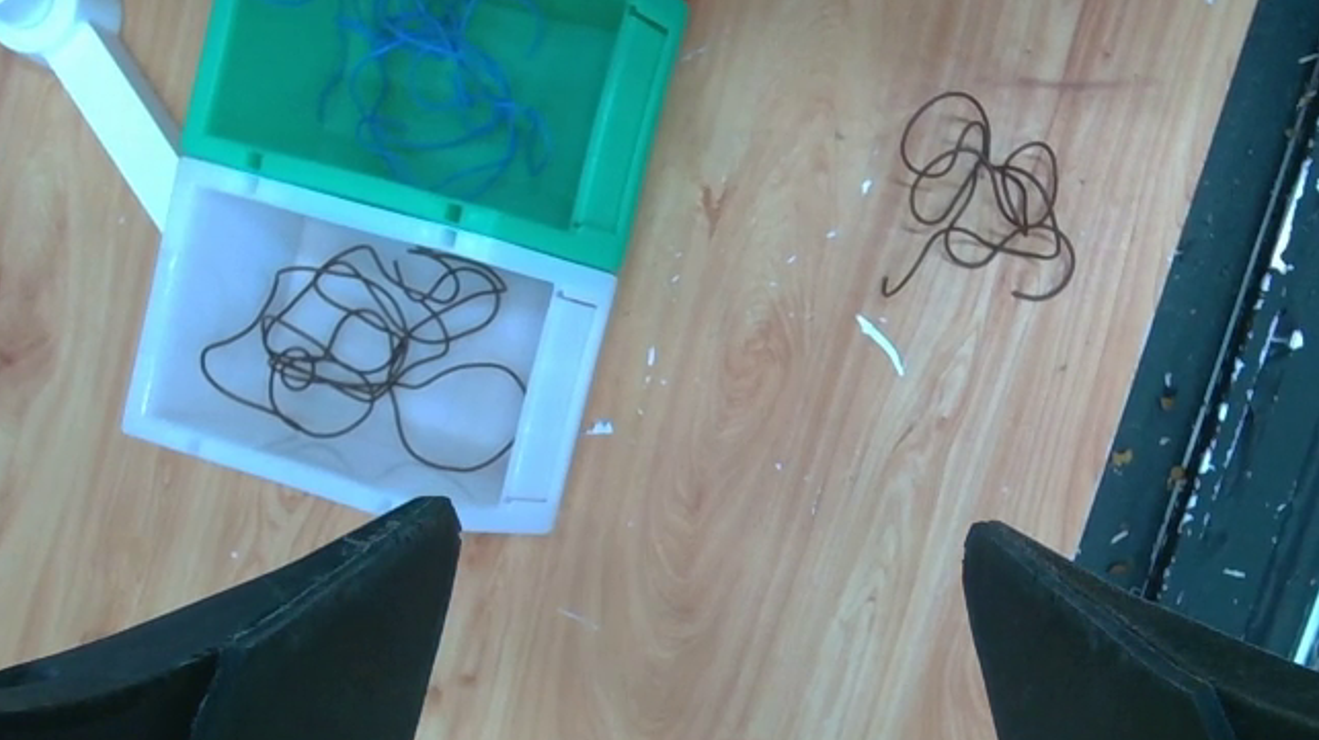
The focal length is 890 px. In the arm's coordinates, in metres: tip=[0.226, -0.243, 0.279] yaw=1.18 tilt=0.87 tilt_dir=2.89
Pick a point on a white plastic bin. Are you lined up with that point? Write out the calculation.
White plastic bin: at (251, 226)
Where the gripper would land if lowered vertically: (806, 446)
Offset right in the image ≈ -0.246 m
Offset up in the image ≈ 0.096 m
Image right, in the arm's axes = (cos(yaw), sin(yaw)) = (cos(1.18), sin(1.18)) = (0.381, 0.925)
Image up, in the arm's axes = (-sin(yaw), cos(yaw)) = (-0.925, 0.381)
Move = offset right · image right + offset up · image up = -0.246 · (0.381, 0.925) + 0.096 · (-0.925, 0.381) = (-0.183, -0.191) m
New position = tip + move = (0.226, -0.243) + (-0.183, -0.191) = (0.043, -0.434) m
Distance to move = √((-0.183)² + (-0.191)²) = 0.265 m
Lined up (within 0.02 m)? 0.265 ≥ 0.02, so no
